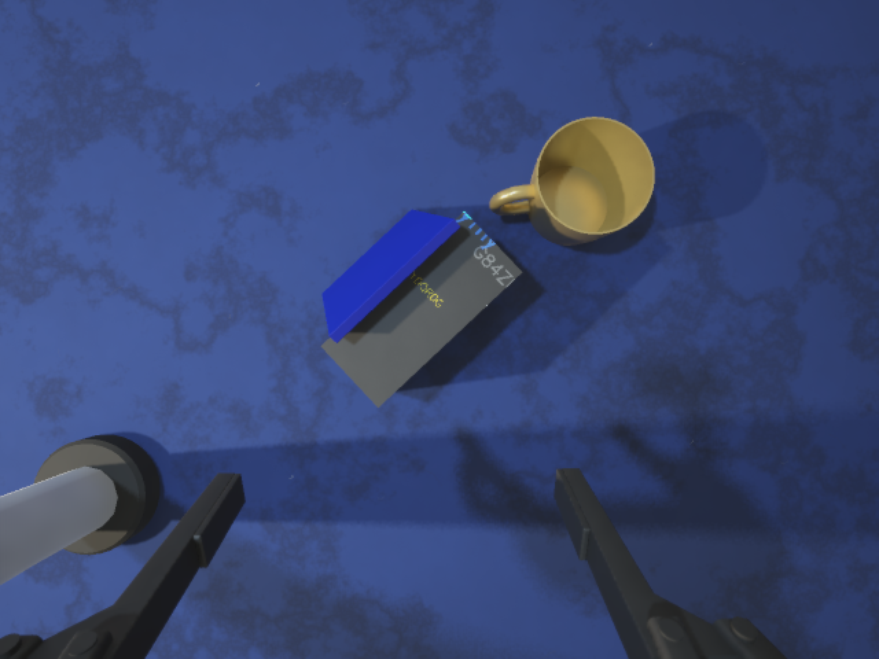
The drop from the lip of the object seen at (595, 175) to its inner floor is 6.3 centimetres.
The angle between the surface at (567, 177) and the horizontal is 0 deg.
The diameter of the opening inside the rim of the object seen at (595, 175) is 7.6 centimetres.
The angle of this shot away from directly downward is 1 deg.
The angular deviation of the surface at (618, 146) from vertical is 4 deg.
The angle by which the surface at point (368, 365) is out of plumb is 90 deg.
